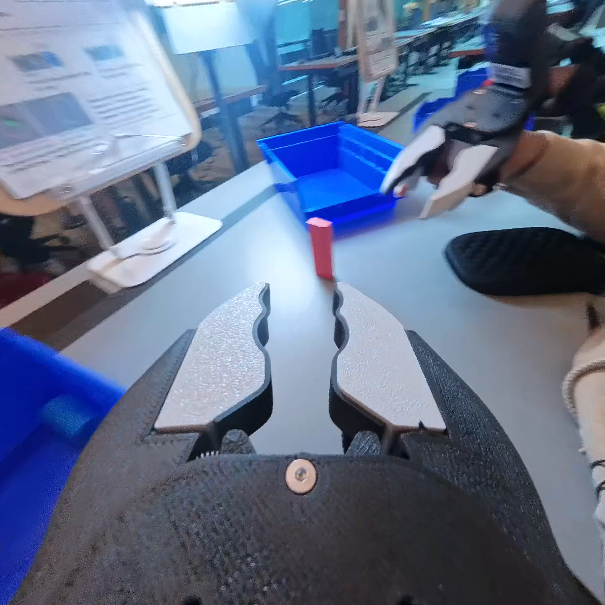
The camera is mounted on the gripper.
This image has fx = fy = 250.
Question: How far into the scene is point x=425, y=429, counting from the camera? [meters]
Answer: 0.062m.

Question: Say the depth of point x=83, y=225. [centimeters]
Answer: 229.2cm.

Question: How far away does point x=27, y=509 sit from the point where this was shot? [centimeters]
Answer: 22.5cm.

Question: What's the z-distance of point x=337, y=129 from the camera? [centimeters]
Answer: 62.5cm.

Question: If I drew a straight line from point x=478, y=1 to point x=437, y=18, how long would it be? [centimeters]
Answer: 69.8cm.

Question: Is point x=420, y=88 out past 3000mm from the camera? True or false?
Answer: False.

